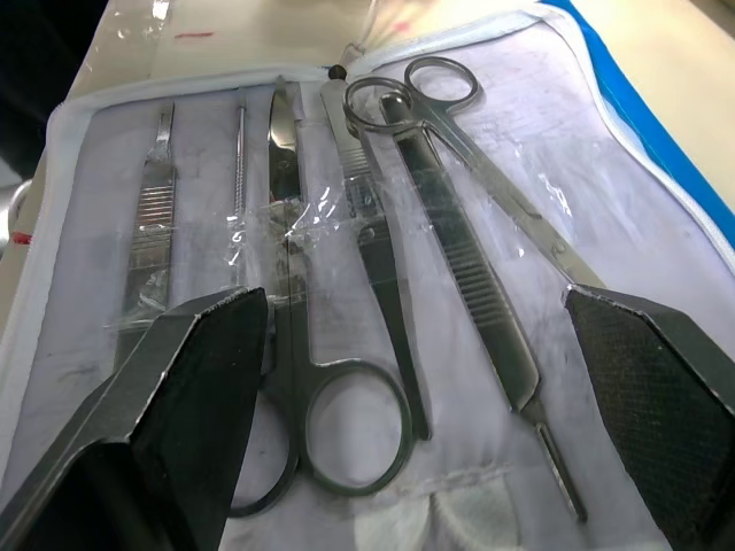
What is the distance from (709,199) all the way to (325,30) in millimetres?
134

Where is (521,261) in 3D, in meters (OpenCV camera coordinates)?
(0.036, -0.002, 0.105)

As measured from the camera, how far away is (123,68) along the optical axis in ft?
0.527

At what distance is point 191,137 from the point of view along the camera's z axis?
0.444ft

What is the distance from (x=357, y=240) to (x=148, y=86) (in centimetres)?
9.7

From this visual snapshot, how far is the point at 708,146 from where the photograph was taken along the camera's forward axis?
0.386 ft

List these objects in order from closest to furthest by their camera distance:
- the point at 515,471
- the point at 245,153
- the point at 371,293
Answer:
1. the point at 515,471
2. the point at 371,293
3. the point at 245,153

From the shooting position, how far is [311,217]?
0.116 metres

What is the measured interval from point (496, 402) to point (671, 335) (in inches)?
1.38

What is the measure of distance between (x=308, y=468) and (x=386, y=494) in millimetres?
15

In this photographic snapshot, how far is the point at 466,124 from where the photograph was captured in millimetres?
130

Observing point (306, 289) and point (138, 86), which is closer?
point (306, 289)

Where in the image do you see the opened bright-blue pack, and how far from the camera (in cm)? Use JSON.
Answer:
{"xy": [643, 127], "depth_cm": 12.1}

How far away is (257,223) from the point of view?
4.54 inches

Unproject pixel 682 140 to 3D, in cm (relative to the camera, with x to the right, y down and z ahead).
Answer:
(8.4, -3.4, 11.9)

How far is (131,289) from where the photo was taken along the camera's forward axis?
10.6 cm

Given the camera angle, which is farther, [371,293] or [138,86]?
[138,86]

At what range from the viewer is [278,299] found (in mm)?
103
